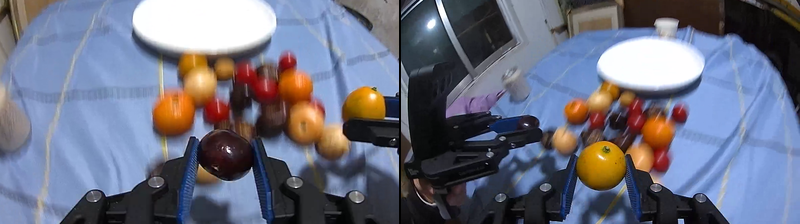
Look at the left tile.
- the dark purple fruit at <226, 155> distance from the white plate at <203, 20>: 32.5 cm.
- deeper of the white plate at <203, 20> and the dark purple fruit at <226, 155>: The white plate.
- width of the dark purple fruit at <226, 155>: 3.0 cm.
